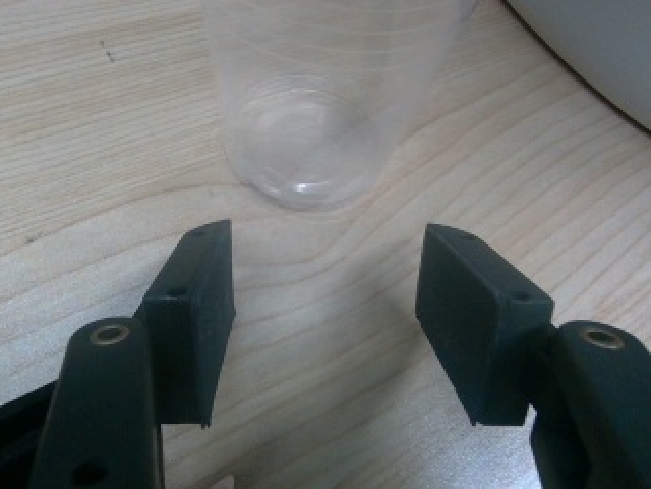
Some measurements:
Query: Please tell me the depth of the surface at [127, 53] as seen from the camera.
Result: approx. 14.1 cm
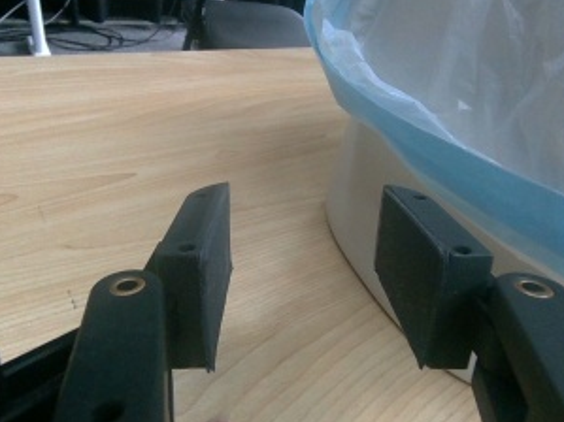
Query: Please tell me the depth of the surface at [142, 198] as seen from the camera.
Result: approx. 25.7 cm
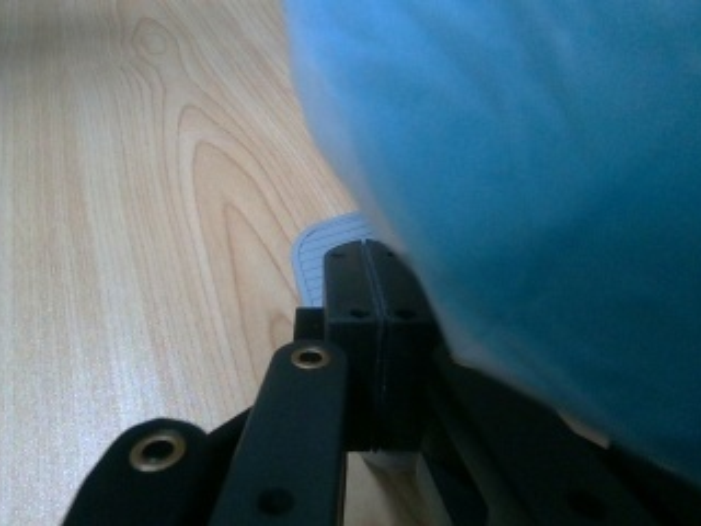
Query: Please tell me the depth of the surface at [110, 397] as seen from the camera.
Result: approx. 11.9 cm
